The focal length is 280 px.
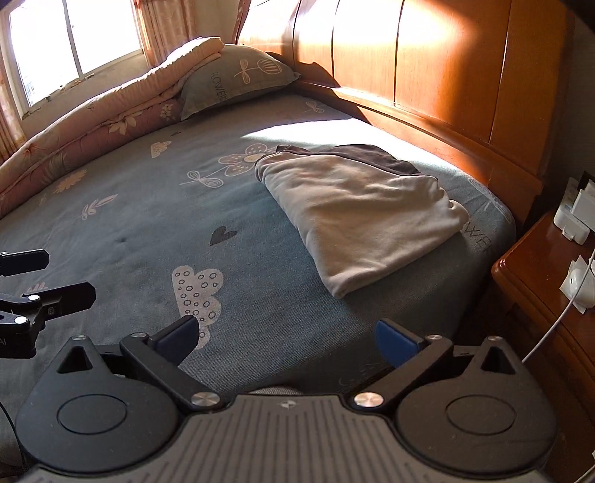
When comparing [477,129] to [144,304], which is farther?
[477,129]

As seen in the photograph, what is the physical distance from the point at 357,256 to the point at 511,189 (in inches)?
13.54

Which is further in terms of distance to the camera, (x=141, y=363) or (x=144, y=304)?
(x=144, y=304)

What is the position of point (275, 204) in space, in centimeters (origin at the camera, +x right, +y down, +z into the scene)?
(-2.0, -7.9, 41.9)

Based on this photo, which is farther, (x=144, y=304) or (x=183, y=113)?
(x=183, y=113)

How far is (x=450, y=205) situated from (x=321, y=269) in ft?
0.67

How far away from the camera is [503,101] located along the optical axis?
0.30 m

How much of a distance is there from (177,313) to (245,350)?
0.324 feet

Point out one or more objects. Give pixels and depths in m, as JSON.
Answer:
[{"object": "headboard", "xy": [446, 74], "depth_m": 0.385}, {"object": "garment", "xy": [357, 212], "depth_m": 0.338}]

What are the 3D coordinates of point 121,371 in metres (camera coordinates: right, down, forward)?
(-0.058, 0.040, 0.078)

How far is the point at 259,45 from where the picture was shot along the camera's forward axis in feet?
3.35

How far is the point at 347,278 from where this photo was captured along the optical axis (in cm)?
27.5

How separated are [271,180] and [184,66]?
811mm

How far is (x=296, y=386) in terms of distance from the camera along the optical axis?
9.37 inches

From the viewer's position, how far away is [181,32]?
164.4 cm

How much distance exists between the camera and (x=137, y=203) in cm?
50.1

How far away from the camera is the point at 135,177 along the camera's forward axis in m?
0.60

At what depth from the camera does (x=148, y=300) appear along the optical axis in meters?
0.32
